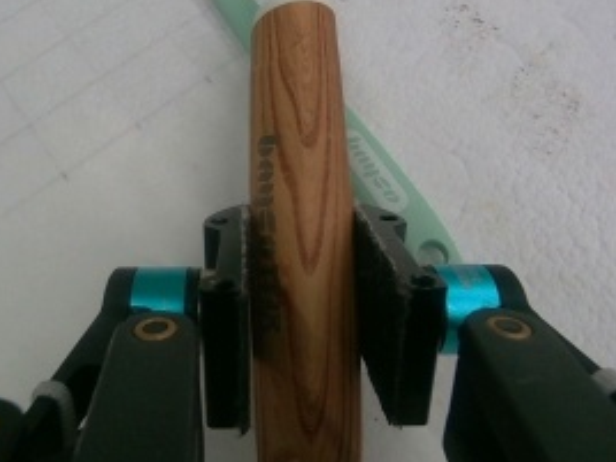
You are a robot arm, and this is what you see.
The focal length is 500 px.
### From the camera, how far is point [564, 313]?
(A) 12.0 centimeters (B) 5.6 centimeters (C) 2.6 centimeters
A

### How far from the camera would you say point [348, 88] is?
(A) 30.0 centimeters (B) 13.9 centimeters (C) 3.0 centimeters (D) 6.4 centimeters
B

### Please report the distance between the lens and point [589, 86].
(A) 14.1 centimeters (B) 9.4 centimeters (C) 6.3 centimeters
A

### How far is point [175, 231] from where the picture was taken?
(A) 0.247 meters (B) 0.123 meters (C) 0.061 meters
B

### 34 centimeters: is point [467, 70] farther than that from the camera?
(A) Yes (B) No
B

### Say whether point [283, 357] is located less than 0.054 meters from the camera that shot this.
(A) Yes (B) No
B

